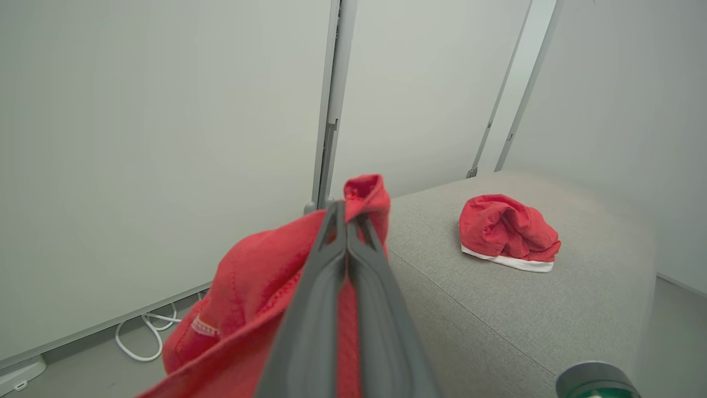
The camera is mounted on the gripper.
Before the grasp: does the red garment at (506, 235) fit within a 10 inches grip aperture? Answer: yep
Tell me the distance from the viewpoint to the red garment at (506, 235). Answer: I'd say 48.5 centimeters.
